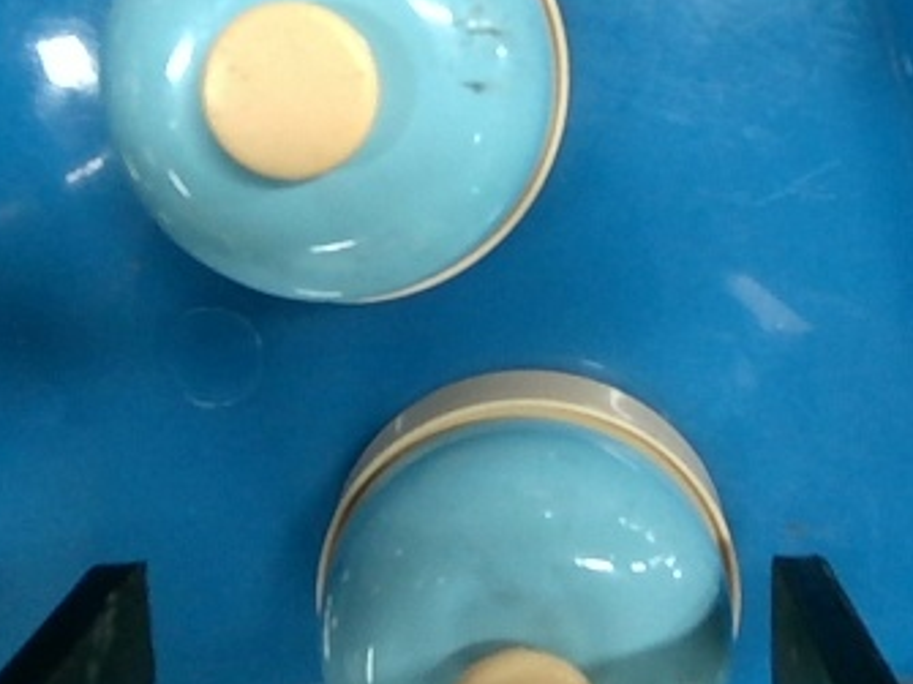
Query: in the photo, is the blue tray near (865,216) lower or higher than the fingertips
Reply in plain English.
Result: In the photo, the blue tray near (865,216) appears higher than the fingertips.
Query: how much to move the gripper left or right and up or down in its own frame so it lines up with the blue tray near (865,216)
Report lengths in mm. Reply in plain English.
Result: The alignment correction needed for the blue tray near (865,216) in the gripper's own frame is 63 millimetres to the right and 56 millimetres up.
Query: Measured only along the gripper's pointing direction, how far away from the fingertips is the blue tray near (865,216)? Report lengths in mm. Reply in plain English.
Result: The remaining forward travel before the fingers are even with the blue tray near (865,216) is 6 millimetres.
